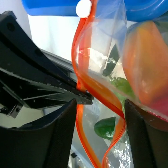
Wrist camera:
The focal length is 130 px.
Left or right: which way must the jaws travel to line up with the white slider at (83,7)?
Answer:
Left.
What's the approach distance from the fingertips to the white slider at (83,7)?
Answer:
0.057 m.
